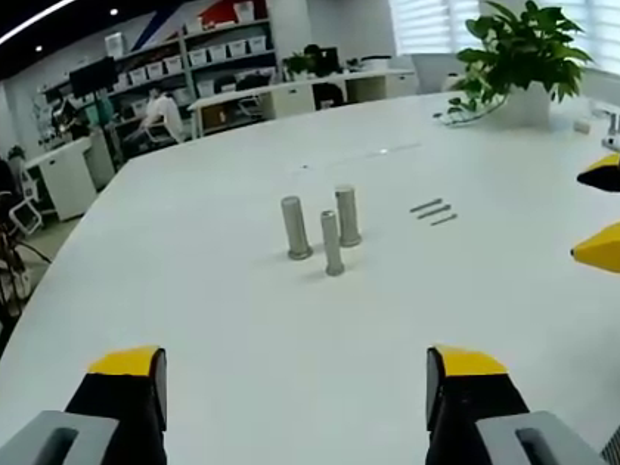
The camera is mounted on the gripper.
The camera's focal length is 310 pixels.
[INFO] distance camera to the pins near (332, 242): 28.8 cm.
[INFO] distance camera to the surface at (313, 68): 326.1 cm.
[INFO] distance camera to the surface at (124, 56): 400.4 cm.
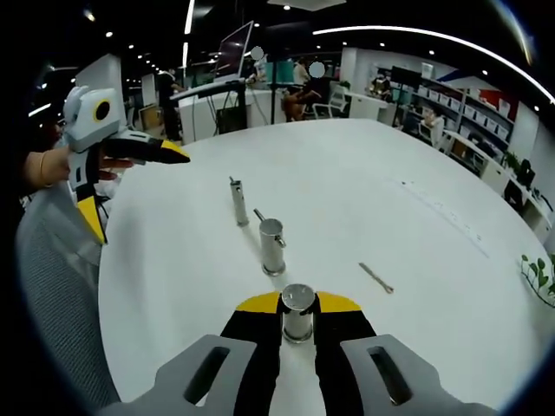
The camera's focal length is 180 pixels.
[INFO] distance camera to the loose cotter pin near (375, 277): 18.3 cm.
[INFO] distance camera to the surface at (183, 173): 34.1 cm.
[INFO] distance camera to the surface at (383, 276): 18.5 cm.
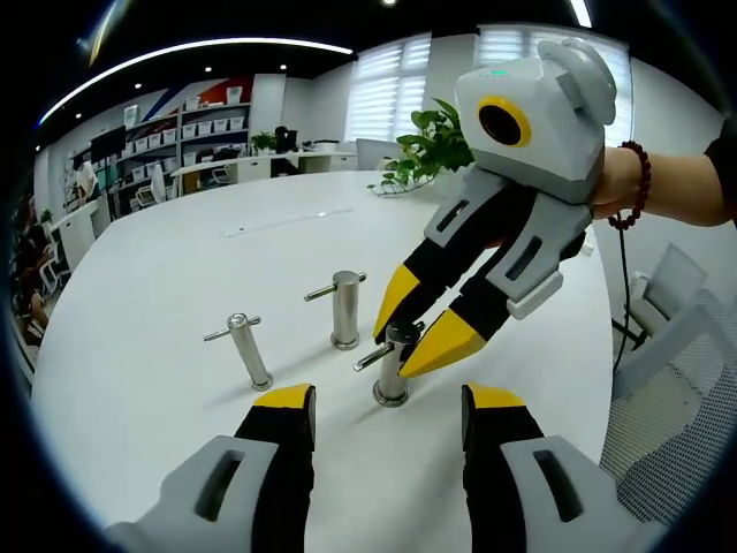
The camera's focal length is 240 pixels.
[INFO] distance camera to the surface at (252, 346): 13.5 cm.
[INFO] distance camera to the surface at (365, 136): 350.9 cm.
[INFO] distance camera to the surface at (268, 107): 372.3 cm.
